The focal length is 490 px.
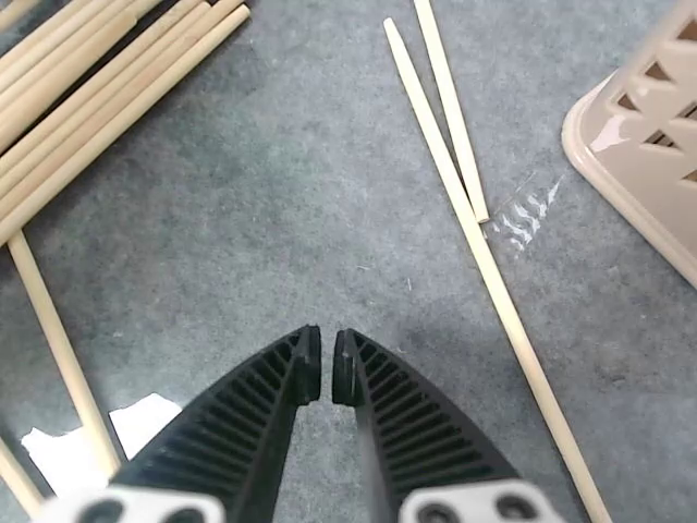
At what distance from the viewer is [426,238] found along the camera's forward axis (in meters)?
0.18

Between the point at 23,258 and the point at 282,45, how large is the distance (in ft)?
0.40

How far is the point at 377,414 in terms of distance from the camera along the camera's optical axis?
0.313ft

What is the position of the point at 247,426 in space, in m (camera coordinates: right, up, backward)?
(-0.020, -0.030, -0.090)

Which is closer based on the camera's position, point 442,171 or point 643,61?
point 643,61

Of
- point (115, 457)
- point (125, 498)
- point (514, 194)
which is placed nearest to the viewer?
point (125, 498)

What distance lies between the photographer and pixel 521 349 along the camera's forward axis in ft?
0.54

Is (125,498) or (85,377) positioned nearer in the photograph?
(125,498)

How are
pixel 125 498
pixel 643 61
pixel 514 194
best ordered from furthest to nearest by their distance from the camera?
pixel 514 194, pixel 643 61, pixel 125 498

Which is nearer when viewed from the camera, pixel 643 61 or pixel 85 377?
pixel 643 61

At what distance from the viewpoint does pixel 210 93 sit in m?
0.19

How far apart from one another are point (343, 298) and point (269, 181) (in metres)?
0.05

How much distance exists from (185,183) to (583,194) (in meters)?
0.15

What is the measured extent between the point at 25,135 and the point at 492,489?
0.19 m

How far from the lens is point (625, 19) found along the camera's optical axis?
0.651 ft

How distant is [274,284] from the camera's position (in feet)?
0.57

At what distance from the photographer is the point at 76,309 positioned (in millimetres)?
171

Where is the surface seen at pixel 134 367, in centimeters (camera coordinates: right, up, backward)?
(-7.6, -3.6, -16.7)

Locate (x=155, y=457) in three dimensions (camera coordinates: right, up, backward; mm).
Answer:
(-34, -32, -81)

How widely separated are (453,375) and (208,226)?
101 millimetres

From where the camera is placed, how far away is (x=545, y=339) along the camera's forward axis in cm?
16.9

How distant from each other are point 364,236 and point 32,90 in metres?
0.13

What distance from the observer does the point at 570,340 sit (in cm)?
16.9
